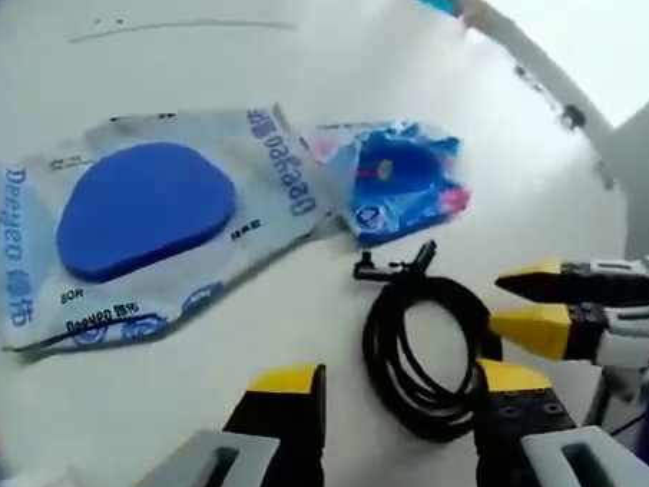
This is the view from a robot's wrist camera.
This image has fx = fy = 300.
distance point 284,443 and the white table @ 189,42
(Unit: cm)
~33.2cm
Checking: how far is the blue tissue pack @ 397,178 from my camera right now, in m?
~0.226m
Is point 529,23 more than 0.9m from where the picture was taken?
yes
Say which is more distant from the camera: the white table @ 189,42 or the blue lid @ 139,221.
the white table
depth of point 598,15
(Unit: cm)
~97.4cm
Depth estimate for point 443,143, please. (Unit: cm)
~24.0cm
